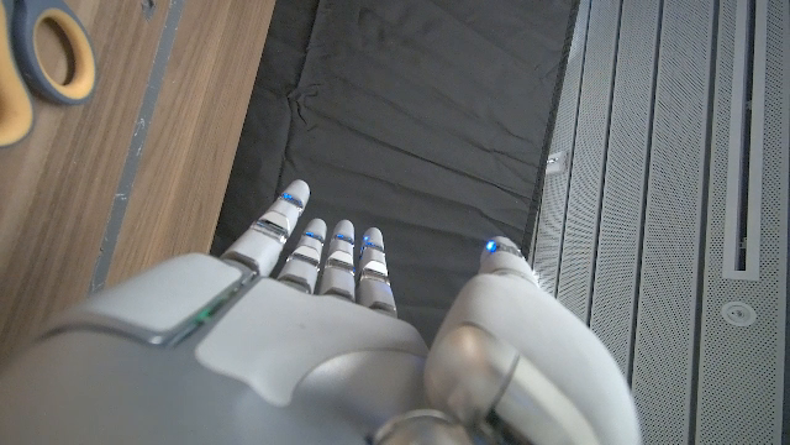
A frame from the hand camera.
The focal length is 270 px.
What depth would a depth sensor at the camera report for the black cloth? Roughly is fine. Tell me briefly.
Around 766mm.
